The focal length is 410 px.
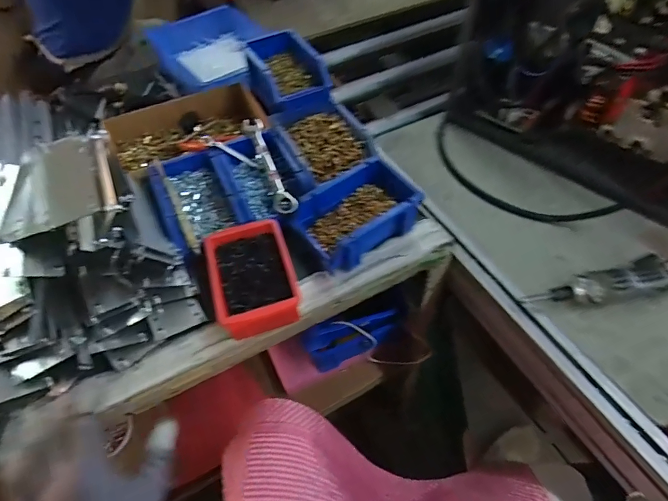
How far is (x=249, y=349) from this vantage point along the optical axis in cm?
51.4

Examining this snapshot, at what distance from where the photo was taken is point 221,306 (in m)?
0.49

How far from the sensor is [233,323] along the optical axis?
48.3cm

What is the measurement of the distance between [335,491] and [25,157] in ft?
1.96

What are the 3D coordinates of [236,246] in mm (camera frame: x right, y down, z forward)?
(-132, -5, 554)

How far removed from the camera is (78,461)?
1.084 ft

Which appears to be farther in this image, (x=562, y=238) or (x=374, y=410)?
(x=374, y=410)

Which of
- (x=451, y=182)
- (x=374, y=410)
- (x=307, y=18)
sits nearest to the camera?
(x=451, y=182)

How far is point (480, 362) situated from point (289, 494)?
545 mm

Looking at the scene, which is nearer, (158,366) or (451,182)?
(158,366)

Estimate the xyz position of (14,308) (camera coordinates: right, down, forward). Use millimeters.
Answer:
(-347, 63, 446)

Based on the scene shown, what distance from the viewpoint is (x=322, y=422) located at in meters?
0.58

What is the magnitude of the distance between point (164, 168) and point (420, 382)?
992mm

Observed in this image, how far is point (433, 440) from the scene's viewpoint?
1283 millimetres

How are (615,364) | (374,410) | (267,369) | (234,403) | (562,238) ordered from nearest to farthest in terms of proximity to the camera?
(615,364) → (562,238) → (234,403) → (267,369) → (374,410)

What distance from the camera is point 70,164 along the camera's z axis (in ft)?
1.87

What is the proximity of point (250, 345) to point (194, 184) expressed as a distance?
0.28 m

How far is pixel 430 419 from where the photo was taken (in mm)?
1281

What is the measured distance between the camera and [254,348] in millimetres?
517

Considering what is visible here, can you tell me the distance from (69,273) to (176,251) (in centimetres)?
12.1

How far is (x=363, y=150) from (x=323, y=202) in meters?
0.13

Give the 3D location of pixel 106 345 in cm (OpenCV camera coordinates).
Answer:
(-27.2, 11.4, 49.1)

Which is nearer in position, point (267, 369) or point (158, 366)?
point (158, 366)
